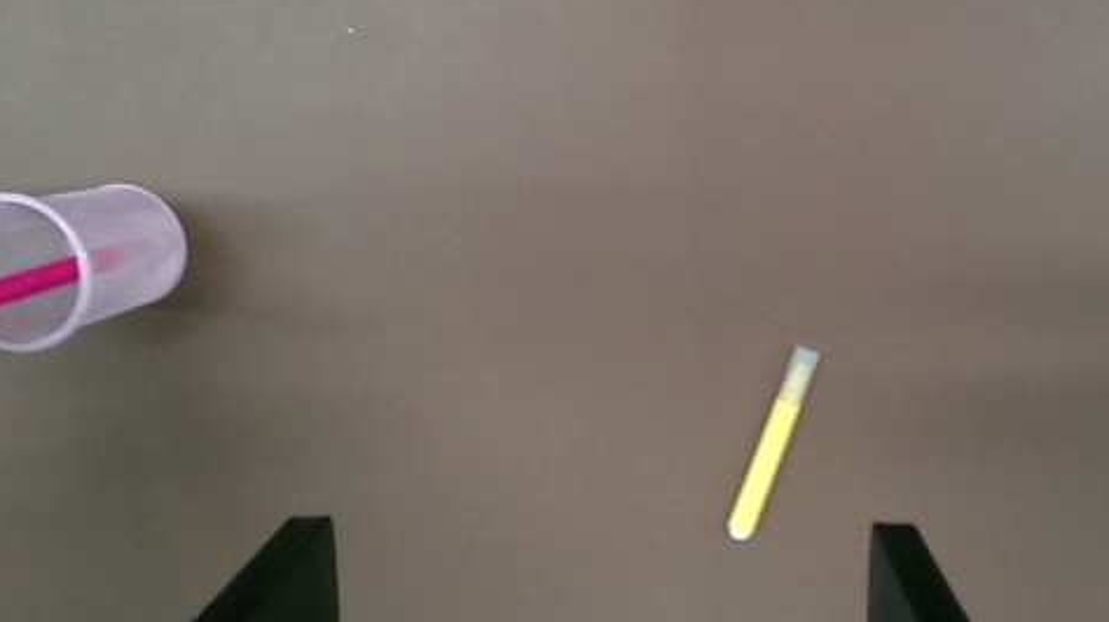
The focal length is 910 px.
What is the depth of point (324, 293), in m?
0.590
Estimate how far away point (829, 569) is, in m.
0.583
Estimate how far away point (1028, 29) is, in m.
0.534
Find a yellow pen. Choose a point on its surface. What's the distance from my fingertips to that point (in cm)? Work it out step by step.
Where the fingertips would meet: at (613, 545), depth ≈ 16.4 cm
Yellow pen: at (768, 457), depth ≈ 57.6 cm
Ahead = object depth - fingertip depth = 57.6 - 16.4 = 41.2 cm
Right of the fingertips ≈ 7.2 cm
Down from the fingertips ≈ 9.3 cm
Straight-line distance = √(ahead² + right² + down²) = √(41.2² + 7.2² + 9.3²) = 42.8 cm
